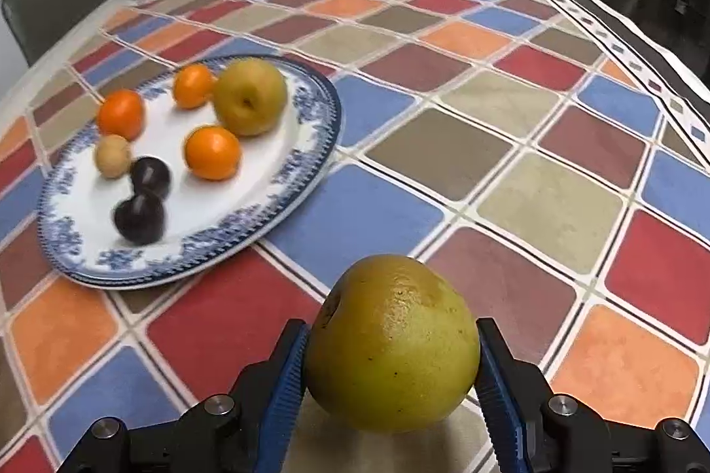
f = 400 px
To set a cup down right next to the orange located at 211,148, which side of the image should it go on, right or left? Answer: left
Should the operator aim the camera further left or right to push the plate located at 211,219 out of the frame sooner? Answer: right
